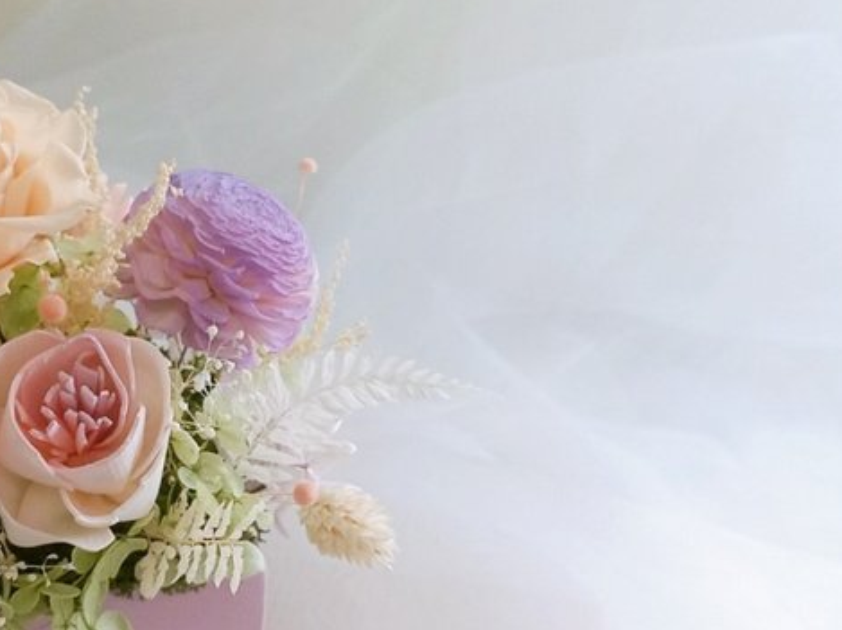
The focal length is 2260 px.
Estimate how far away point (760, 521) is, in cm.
60.4
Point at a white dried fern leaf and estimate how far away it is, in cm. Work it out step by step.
Position in the image: (311, 406)
Edges: (219, 429), (458, 383)
Size in the image = √((458 - 219)² + (429 - 383)²) = 243 px
Physical size ≈ 4.8 cm
Depth = focal length · physical size / size in the image = 2260 · 4.8 / 243 = 44.6 cm
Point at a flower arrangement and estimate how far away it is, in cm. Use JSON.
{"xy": [49, 381], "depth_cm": 41.9}
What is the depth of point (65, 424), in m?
0.413
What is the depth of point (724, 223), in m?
0.624
